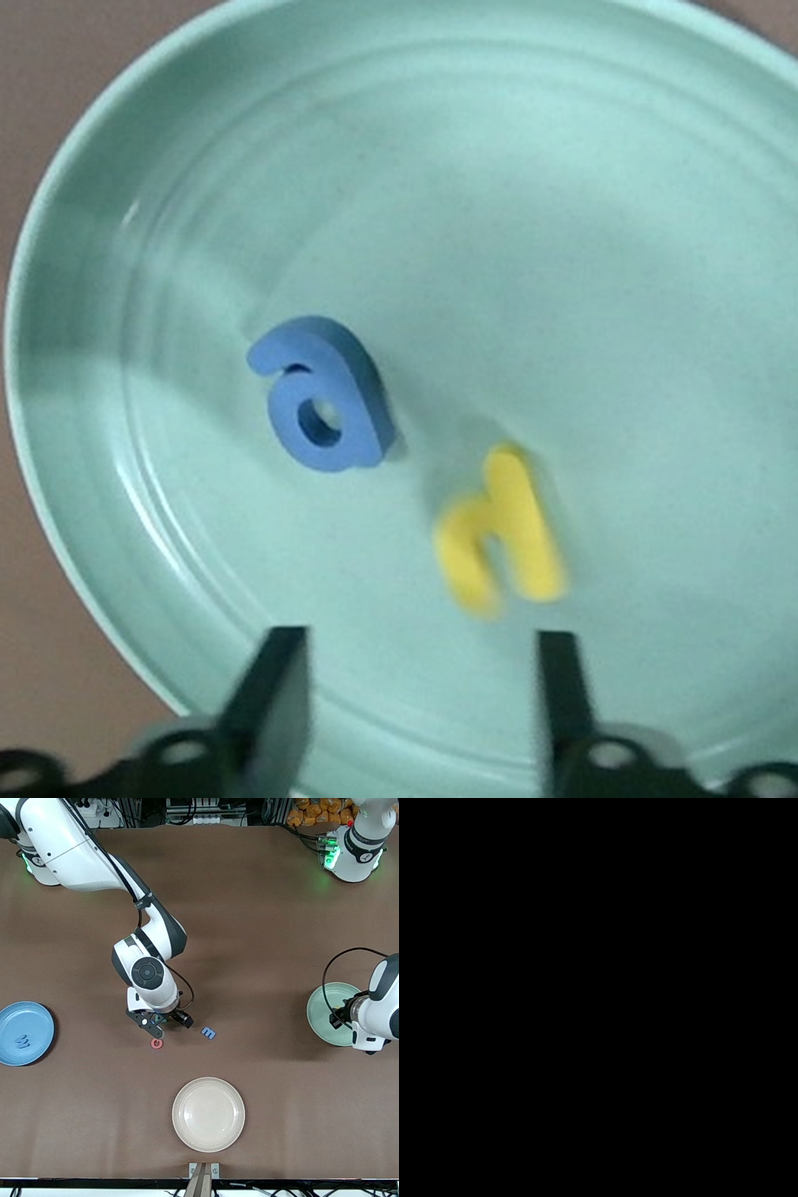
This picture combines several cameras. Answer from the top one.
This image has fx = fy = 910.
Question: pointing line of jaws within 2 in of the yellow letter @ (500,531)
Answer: Yes.

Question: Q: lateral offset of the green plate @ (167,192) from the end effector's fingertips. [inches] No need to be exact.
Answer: 2 left

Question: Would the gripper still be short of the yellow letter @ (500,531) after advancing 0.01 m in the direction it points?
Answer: Yes.

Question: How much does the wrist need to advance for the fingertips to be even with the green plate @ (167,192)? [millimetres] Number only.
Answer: 23

